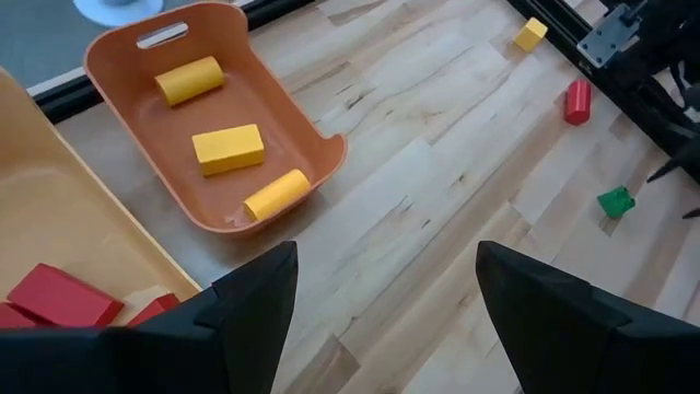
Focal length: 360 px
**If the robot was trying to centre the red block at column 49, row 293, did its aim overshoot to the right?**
Yes.

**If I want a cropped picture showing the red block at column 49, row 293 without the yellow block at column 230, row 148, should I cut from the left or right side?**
Right.

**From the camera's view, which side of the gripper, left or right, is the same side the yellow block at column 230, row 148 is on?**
Left.

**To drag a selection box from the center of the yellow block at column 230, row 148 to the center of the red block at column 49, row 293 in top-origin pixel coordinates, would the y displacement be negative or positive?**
Positive.

